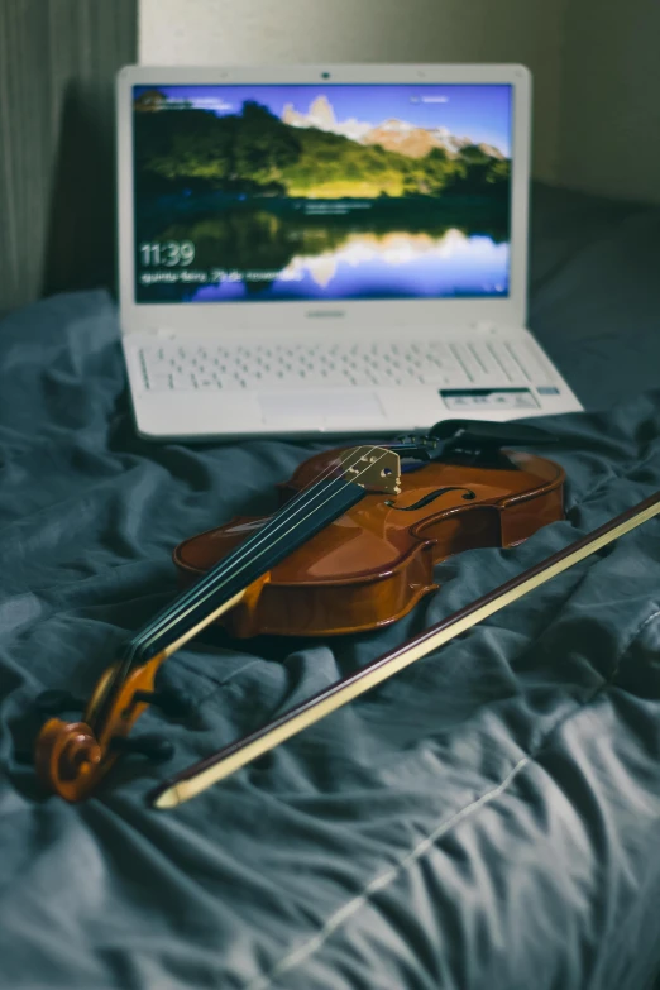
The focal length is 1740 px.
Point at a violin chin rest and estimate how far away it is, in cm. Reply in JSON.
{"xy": [489, 434], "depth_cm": 148.3}
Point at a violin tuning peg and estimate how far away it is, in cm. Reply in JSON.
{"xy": [146, 747], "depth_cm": 108.9}
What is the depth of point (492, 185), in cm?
185.1
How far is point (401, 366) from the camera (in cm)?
172.0
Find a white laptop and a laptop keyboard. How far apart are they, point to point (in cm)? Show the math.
White laptop: at (326, 248), depth ~ 183.3 cm
Laptop keyboard: at (335, 367), depth ~ 171.3 cm
Difference in the image plane ~ 13.4 cm
Depth difference = 183.3 - 171.3 = 12.0 cm
Distance = sqrt(difference in the image plane**2 + depth difference**2) = sqrt(13.4**2 + 12.0**2) = 18.0 cm
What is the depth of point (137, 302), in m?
1.81
